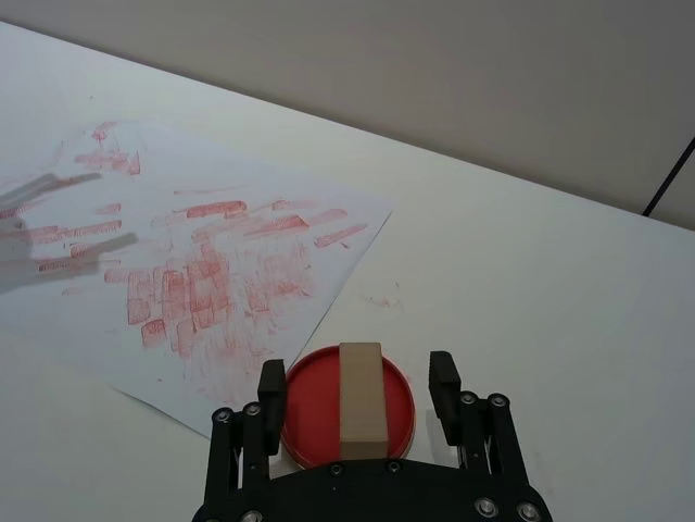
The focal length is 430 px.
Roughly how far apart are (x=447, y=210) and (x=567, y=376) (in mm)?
144

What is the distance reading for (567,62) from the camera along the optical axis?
0.316 m

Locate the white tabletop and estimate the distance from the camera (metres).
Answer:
(543, 283), 0.275 metres

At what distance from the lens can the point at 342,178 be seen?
0.342 metres

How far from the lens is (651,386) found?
22.5 centimetres

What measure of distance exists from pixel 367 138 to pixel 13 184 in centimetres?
28.2

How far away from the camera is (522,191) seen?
0.343 m

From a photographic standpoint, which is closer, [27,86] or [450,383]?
[450,383]

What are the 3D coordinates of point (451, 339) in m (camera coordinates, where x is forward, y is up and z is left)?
(0.240, -0.044, -0.057)

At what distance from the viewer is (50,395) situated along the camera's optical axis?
202 mm

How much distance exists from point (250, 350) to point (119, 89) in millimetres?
352

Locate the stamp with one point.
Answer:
(361, 399)

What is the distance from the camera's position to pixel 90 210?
297mm

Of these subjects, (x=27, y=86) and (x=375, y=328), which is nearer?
(x=375, y=328)

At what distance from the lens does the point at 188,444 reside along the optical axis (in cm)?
19.0

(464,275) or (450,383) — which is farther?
(464,275)

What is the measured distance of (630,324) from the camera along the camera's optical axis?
0.840 feet

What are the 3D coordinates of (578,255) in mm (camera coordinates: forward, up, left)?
(295, 4, -159)

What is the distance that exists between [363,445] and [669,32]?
33.4cm
